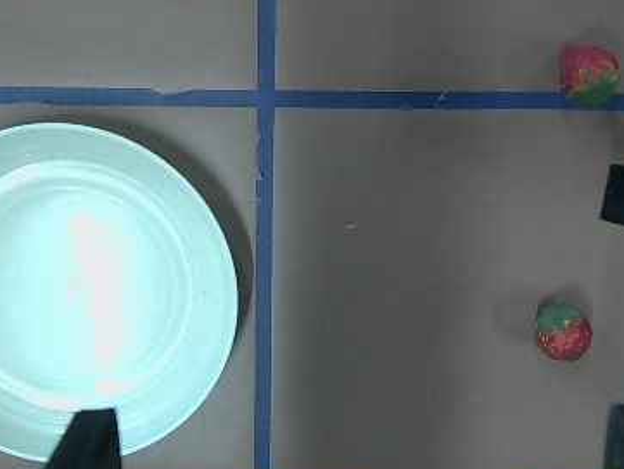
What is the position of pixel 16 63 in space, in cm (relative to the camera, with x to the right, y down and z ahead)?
(-16.6, -9.6, 45.1)

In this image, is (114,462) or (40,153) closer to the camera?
(114,462)

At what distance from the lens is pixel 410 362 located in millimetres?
495

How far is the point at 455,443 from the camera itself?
508 mm

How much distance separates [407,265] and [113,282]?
0.570 feet

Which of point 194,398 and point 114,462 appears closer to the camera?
point 114,462

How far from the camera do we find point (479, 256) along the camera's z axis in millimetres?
482

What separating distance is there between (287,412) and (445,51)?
236 millimetres

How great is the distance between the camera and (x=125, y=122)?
45.9 cm

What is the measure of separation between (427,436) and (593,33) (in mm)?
259

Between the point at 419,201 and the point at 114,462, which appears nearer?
the point at 114,462

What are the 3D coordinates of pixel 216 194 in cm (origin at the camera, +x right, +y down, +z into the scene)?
(-5.5, -2.3, 47.0)

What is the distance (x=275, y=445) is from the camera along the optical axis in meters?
0.51

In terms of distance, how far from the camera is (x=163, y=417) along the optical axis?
0.48m

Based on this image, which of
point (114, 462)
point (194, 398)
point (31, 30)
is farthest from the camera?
point (194, 398)

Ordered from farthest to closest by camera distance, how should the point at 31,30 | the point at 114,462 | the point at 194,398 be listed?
the point at 194,398, the point at 31,30, the point at 114,462

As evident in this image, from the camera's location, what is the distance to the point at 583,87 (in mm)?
434

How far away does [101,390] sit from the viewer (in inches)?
19.17

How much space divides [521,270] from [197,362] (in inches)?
7.86

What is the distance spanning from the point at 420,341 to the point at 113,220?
0.20m

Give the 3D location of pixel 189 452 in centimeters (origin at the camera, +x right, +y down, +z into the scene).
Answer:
(-7.7, 13.6, 50.4)

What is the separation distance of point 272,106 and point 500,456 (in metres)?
0.26

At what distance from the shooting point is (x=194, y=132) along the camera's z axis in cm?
46.2
